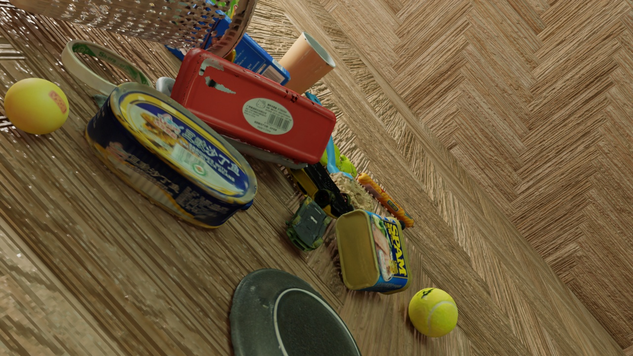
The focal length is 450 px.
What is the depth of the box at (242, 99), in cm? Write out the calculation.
Edges: (177, 75), (326, 145)
Actual size ≈ 19.7 cm
Size in pixels = √((326 - 177)² + (145 - 75)²) = 165 px
Distance = focal length × actual size / size in pixels = 450 × 19.7 / 165 = 53.7 cm
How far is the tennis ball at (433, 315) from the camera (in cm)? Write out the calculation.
Edges: (407, 312), (458, 312)
Actual size ≈ 6.9 cm
Size in pixels = 458 - 407 = 51 px
Distance = focal length × actual size / size in pixels = 450 × 6.9 / 51 = 60.9 cm
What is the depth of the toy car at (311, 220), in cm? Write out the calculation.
Edges: (321, 208), (295, 245)
Actual size ≈ 5.4 cm
Size in pixels = √((321 - 295)² + (245 - 208)²) = 45 px
Distance = focal length × actual size / size in pixels = 450 × 5.4 / 45 = 54.0 cm
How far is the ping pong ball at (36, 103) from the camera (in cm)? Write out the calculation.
Edges: (4, 106), (68, 106)
Actual size ≈ 4.7 cm
Size in pixels = 68 - 4 = 64 px
Distance = focal length × actual size / size in pixels = 450 × 4.7 / 64 = 33.0 cm
